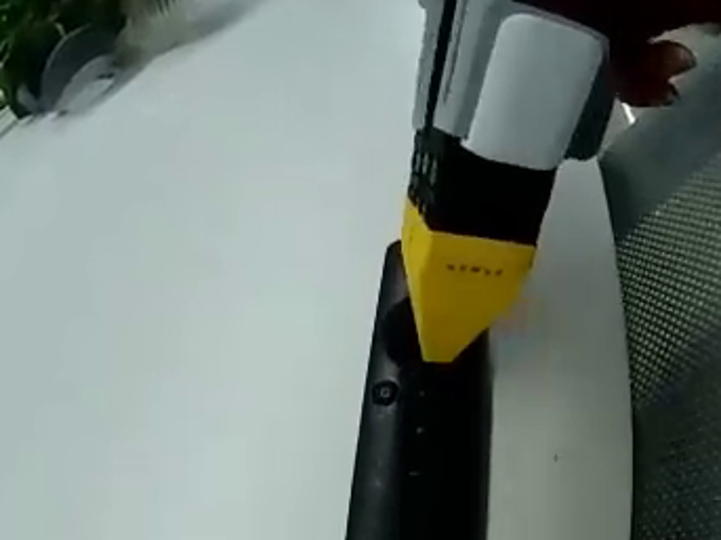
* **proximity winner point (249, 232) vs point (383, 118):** Point (249, 232).
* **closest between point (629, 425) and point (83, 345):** Point (629, 425).
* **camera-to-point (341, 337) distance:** 0.164 metres.
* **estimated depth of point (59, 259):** 0.224 metres.
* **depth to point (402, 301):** 0.159 metres.
